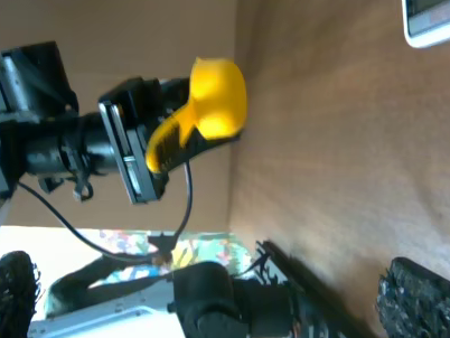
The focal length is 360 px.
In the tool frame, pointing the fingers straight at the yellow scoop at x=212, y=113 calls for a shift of 0.2 cm to the left and 2.3 cm down.
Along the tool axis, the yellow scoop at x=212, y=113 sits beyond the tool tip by 18.1 cm.
